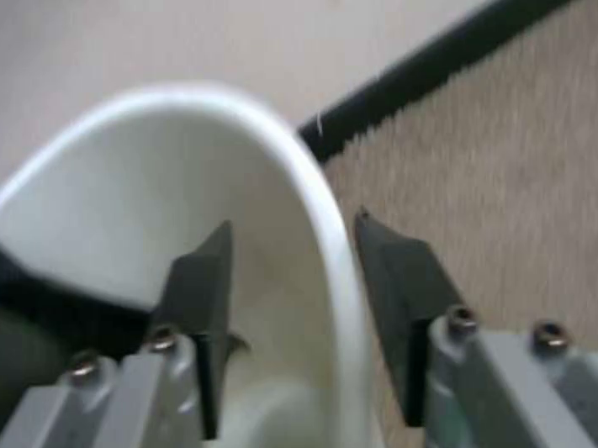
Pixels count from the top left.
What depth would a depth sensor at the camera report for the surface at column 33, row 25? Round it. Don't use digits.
Thirty-five centimetres.
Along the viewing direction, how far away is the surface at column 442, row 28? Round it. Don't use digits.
Fifty-two centimetres.
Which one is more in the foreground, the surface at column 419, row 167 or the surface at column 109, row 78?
The surface at column 109, row 78.
